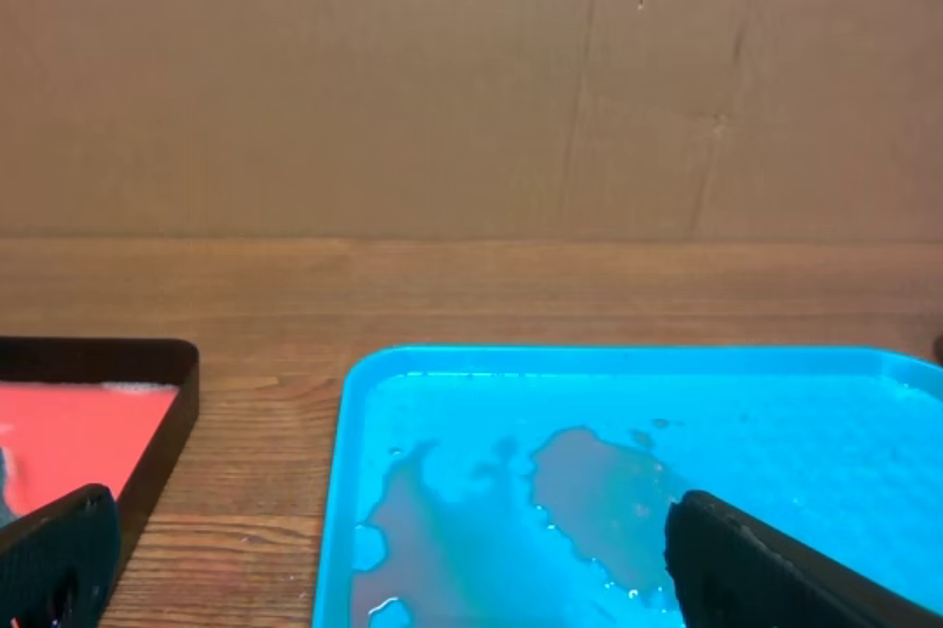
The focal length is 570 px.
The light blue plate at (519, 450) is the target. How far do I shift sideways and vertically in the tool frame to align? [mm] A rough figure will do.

right: 74 millimeters, then down: 147 millimeters

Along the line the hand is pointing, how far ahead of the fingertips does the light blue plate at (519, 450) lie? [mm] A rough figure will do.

~195 millimeters

